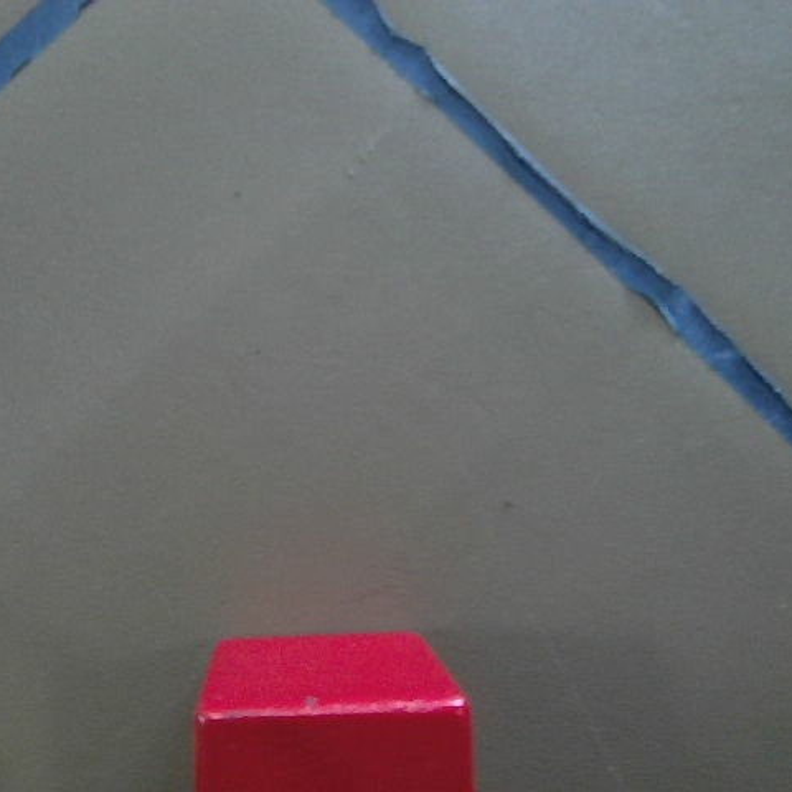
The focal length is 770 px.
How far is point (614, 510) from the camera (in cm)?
18.5
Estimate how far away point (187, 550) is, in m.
0.181
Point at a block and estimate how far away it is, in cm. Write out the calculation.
Location: (306, 713)
Opposite edges: (197, 711), (469, 711)
Apparent size = 469 − 197 = 272 px
Physical size ≈ 4.7 cm
Distance = focal length × physical size / apparent size = 770 × 4.7 / 272 = 13.3 cm
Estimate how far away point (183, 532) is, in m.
0.182
